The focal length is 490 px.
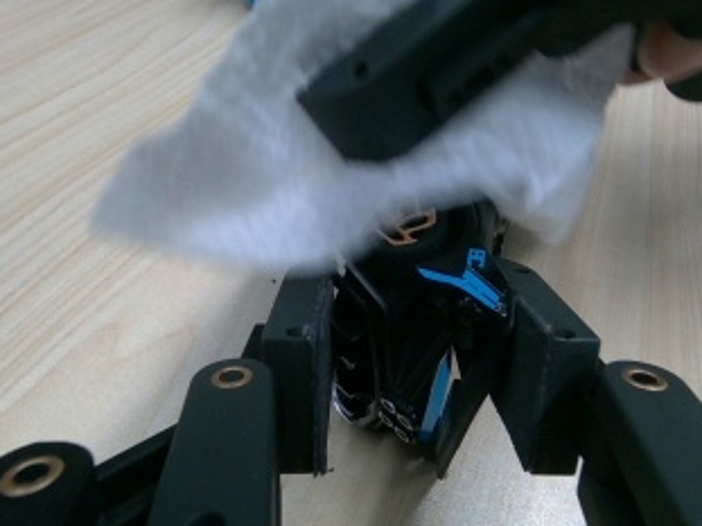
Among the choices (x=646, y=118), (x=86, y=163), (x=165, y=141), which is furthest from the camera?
(x=646, y=118)

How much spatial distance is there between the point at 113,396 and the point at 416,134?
10.8 centimetres

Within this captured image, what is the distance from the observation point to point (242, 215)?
82 millimetres

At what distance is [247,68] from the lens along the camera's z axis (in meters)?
0.08

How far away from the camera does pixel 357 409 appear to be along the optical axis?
11.0 centimetres

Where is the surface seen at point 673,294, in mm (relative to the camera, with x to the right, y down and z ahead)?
(115, 11, 171)

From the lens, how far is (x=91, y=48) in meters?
0.26

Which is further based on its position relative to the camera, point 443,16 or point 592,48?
point 592,48

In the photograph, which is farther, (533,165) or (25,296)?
(25,296)

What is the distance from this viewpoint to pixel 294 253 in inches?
3.31

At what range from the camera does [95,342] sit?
14.6 centimetres

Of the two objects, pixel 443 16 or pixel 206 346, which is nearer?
pixel 443 16

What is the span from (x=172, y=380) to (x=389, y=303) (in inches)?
3.28

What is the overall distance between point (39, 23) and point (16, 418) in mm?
238

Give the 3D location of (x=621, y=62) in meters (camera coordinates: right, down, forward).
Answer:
(0.058, -0.043, 0.102)

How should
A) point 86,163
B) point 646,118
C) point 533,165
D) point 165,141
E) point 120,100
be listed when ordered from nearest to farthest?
point 165,141
point 533,165
point 86,163
point 120,100
point 646,118

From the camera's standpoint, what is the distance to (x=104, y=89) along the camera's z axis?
0.23m

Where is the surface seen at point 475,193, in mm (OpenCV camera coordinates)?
(23, -13, 90)

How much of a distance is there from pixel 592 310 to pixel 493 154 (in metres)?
0.10

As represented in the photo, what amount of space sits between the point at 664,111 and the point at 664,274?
0.12 m

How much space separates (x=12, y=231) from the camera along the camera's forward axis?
17.2cm

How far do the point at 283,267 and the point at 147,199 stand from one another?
2.4 centimetres

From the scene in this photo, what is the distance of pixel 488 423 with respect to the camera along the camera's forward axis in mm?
136
